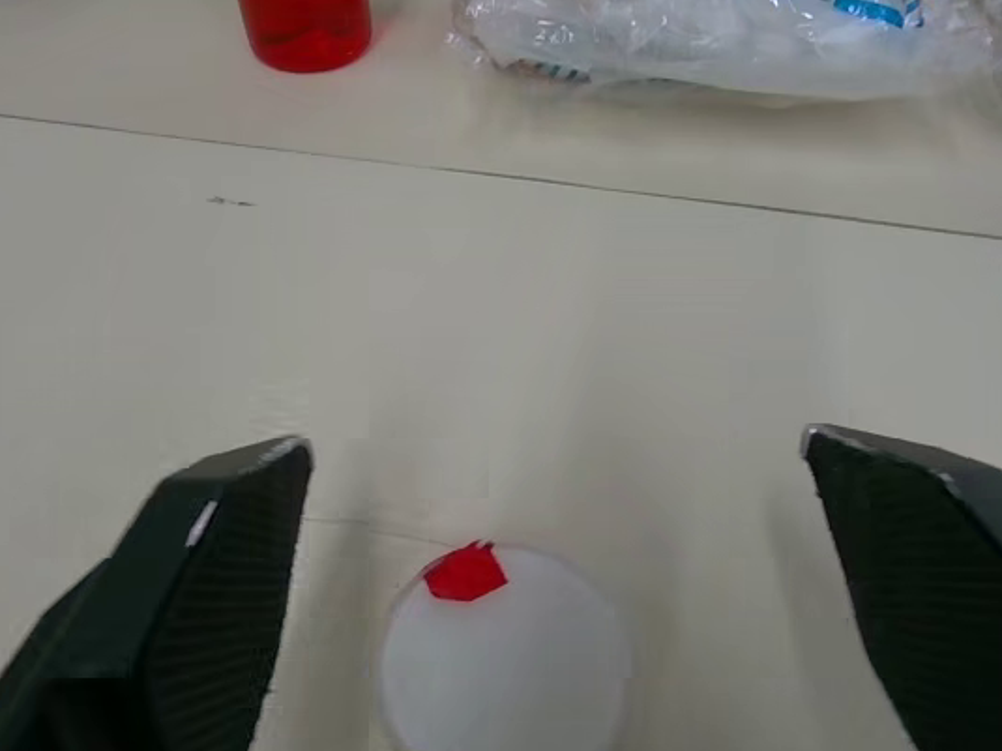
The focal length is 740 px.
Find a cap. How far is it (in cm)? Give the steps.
Position in the image: (502, 673)
Edge pixels: (379, 654), (624, 715)
Apparent size = sqrt((624 - 379)^2 + (715 - 654)^2) = 252 px
Real size: about 3.7 cm
Depth = focal length * real size / apparent size = 740 * 3.7 / 252 = 10.9 cm
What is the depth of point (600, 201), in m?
0.184
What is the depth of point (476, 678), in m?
0.107
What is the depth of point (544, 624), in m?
0.113
